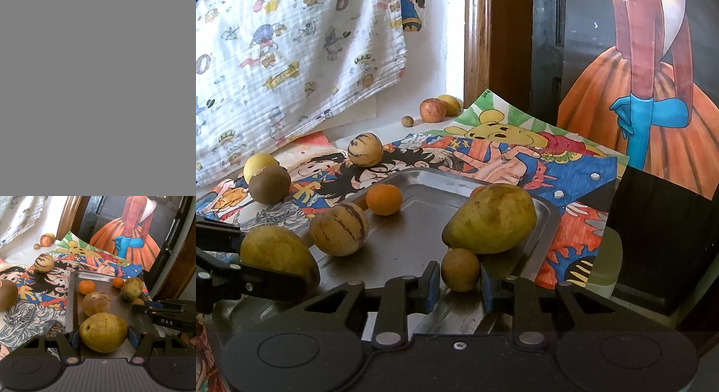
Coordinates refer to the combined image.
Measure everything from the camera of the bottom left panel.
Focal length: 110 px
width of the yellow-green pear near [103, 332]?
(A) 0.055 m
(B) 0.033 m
(A)
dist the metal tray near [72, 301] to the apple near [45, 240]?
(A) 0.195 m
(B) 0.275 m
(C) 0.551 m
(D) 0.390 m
(D)
